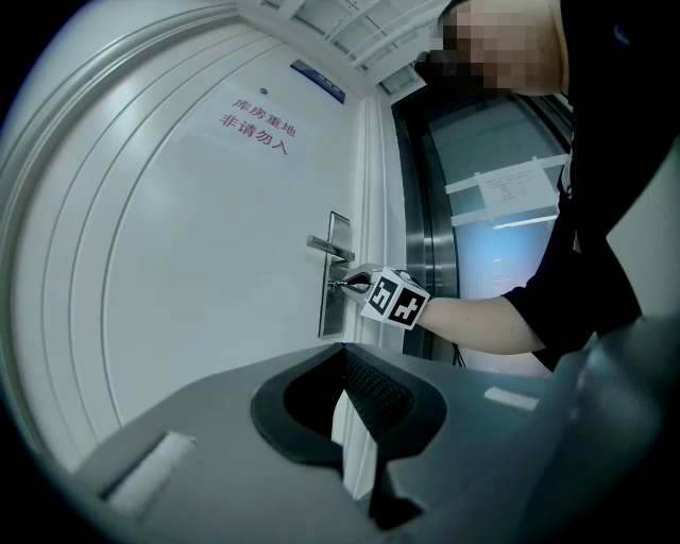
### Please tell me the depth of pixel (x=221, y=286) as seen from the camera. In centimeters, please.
Approx. 24.6 cm.

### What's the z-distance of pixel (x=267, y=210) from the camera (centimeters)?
Approx. 31.2 cm.

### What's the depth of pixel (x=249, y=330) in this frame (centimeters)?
Approx. 26.9 cm.

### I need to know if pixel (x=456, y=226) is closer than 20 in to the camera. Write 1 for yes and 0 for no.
0

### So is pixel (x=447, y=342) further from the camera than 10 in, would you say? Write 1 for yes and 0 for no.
1

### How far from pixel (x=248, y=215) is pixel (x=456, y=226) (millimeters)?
Approx. 799 mm.

